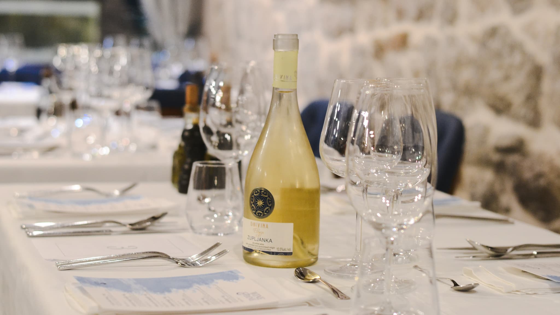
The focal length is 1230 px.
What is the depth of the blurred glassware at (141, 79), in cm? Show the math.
Opposite edges: (136, 47), (141, 104)
Actual span across the view ≈ 11.4 cm
Span in pixels = sqrt((141 - 136)^2 + (104 - 47)^2) = 57 px
Depth = focal length * actual span / span in pixels = 1230 * 11.4 / 57 = 246.0 cm
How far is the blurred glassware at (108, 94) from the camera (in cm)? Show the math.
Opposite edges: (106, 48), (113, 152)
Actual span across the view ≈ 20.6 cm
Span in pixels = sqrt((113 - 106)^2 + (152 - 48)^2) = 104 px
Depth = focal length * actual span / span in pixels = 1230 * 20.6 / 104 = 243.6 cm
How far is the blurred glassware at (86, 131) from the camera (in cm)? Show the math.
Opposite edges: (86, 108), (86, 159)
Actual span across the view ≈ 11.8 cm
Span in pixels = 159 - 108 = 51 px
Depth = focal length * actual span / span in pixels = 1230 * 11.8 / 51 = 284.6 cm
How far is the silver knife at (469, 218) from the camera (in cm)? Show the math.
Opposite edges: (434, 215), (513, 221)
Actual span across the view ≈ 10.7 cm
Span in pixels = sqrt((513 - 434)^2 + (221 - 215)^2) = 79 px
Depth = focal length * actual span / span in pixels = 1230 * 10.7 / 79 = 166.6 cm
